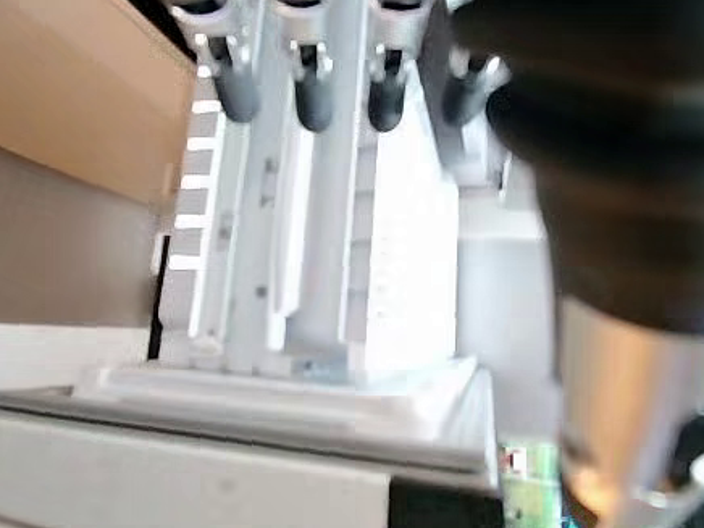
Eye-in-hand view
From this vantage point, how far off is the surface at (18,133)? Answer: Approx. 81.6 cm.
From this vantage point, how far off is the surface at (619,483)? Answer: Approx. 10.4 cm.
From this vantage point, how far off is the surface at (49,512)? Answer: Approx. 20.7 cm.
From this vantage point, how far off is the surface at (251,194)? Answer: Approx. 29.9 cm.
